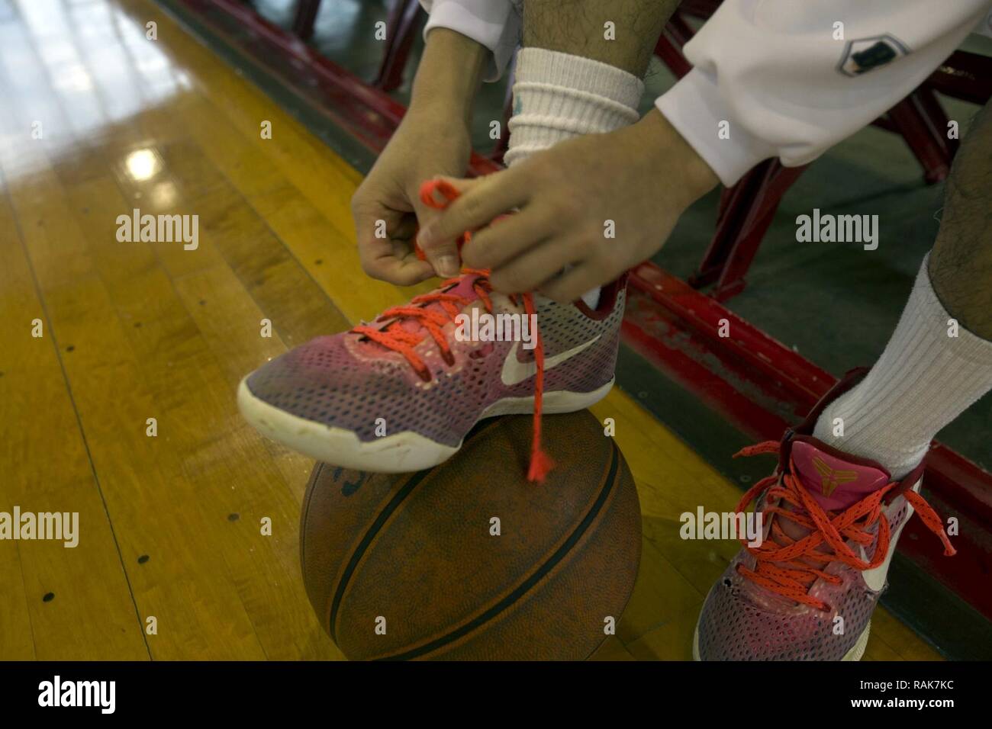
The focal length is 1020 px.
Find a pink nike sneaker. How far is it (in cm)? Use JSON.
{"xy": [432, 378], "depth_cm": 70.6}
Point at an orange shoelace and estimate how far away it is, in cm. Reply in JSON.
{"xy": [446, 316], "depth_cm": 73.5}
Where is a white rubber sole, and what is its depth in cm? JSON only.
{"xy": [387, 446], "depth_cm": 68.2}
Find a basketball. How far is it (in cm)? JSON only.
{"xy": [476, 547], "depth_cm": 73.5}
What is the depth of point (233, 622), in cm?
89.0
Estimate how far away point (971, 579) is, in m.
0.89
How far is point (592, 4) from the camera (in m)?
0.73
